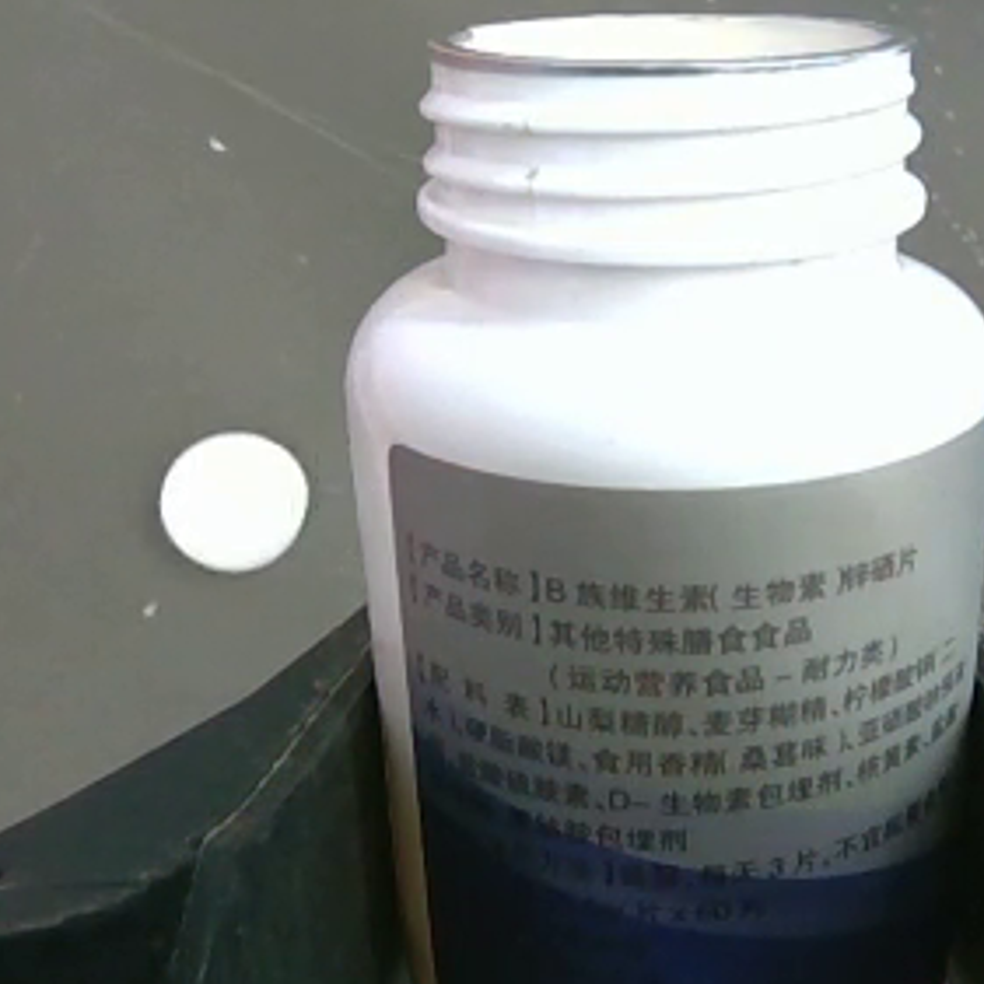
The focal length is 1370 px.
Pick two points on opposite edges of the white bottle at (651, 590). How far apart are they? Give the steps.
Actual size ≈ 4.5 cm
Edge pixels: (369, 590), (978, 590)
Apparent size = 978 − 369 = 609 px
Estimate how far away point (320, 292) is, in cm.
44.1
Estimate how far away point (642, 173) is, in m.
0.085
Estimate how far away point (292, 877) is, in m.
0.088
